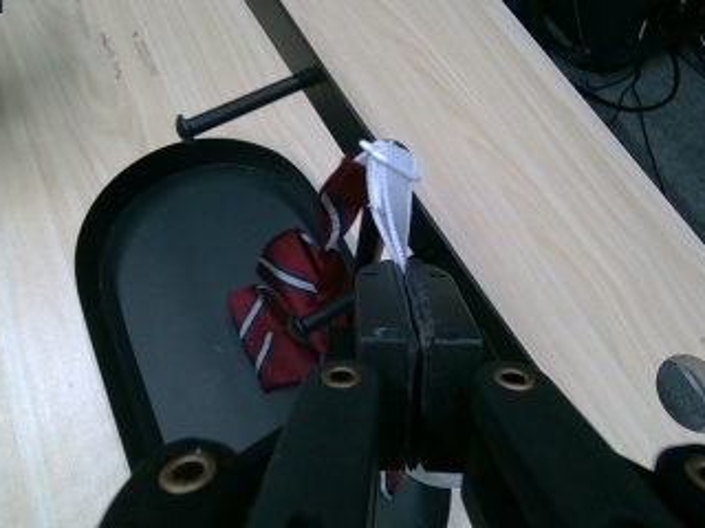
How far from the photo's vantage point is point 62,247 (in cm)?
31.4

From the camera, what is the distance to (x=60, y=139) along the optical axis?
0.346 metres

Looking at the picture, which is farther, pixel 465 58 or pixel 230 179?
pixel 465 58

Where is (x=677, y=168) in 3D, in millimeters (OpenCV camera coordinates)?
(828, -245, 1212)

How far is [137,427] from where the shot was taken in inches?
10.60

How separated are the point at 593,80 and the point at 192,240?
1.338 meters

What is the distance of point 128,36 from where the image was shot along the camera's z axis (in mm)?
388

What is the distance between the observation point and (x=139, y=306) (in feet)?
0.984

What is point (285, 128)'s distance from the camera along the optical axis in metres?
0.363

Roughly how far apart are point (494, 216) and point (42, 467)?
323 mm

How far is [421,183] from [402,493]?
0.680 feet

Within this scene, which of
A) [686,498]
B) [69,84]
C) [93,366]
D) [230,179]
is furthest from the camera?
[69,84]

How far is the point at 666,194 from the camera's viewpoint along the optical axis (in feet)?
3.874

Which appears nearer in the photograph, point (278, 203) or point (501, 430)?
point (501, 430)

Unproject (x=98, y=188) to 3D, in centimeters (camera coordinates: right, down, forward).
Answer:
(-17.8, -5.3, 33.3)

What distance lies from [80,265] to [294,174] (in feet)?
0.470

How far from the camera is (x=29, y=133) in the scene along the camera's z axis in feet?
1.136

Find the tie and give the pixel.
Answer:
(287, 298)
